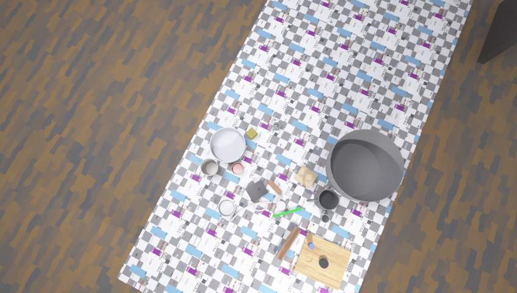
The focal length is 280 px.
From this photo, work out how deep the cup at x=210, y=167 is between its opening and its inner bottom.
approximately 0.060 metres

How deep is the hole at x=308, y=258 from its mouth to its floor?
approximately 0.003 metres

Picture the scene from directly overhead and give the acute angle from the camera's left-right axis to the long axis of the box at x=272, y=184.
approximately 46°

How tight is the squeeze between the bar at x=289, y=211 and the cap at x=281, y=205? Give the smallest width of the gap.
approximately 0.009 metres

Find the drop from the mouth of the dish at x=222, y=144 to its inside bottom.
approximately 0.038 metres

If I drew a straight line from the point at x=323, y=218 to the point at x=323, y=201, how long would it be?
approximately 0.067 metres

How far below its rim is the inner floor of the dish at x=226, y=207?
approximately 0.017 metres

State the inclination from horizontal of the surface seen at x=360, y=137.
approximately 82°

